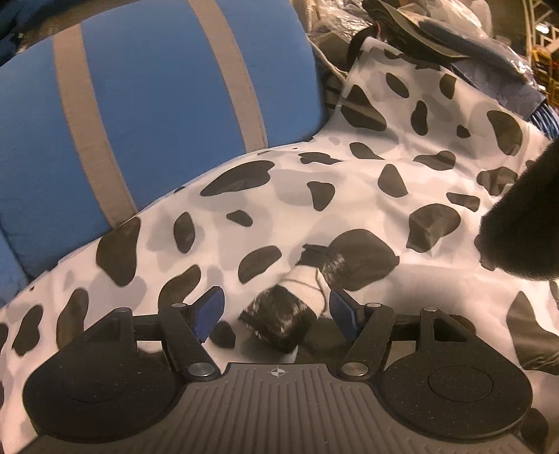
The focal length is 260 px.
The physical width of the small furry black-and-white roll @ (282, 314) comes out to 3.9 centimeters.
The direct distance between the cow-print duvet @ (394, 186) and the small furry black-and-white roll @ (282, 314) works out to 22.2 centimeters.
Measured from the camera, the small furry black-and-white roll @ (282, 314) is 17.4 centimeters away.
